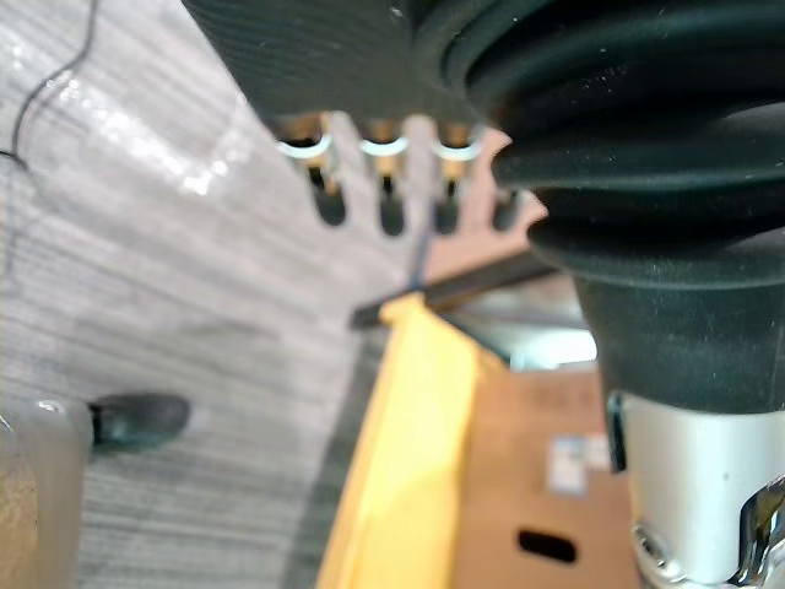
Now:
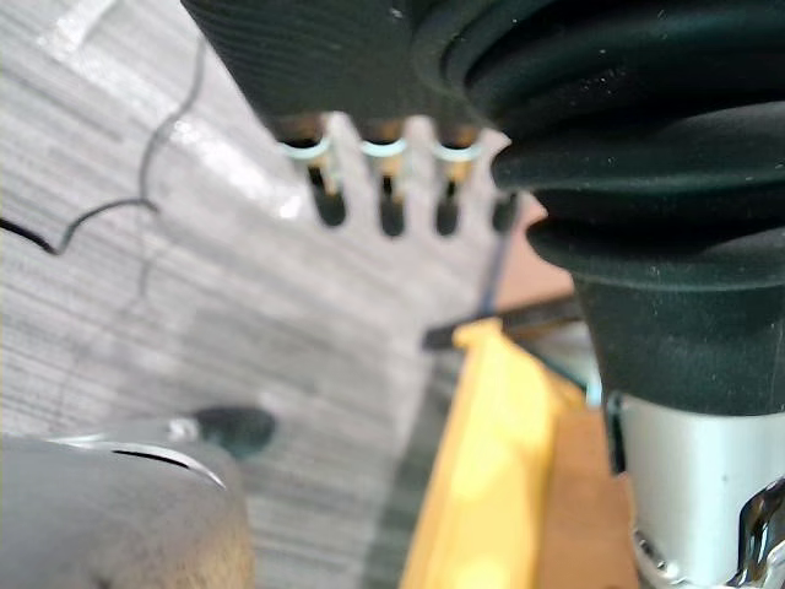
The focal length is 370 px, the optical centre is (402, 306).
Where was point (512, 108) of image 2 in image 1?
on the gripper
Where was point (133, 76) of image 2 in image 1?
[13, 37]
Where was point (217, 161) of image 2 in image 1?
[113, 130]
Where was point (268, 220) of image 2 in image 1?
[173, 196]
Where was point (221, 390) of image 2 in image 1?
[126, 377]
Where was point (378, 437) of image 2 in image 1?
[306, 417]
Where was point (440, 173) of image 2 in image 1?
on the gripper
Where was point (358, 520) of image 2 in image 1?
[287, 501]
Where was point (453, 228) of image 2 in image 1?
on the gripper
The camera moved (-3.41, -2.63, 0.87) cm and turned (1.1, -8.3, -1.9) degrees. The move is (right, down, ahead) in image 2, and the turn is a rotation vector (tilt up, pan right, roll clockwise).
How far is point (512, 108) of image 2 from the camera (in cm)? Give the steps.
In image 1: it moves with the camera, so can't triangulate
Depth by eye: about 6.5 cm
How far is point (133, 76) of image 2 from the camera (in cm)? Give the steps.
In image 1: (13, 37)
Lens distortion: too large to triangulate
Depth by eye: about 52.8 cm
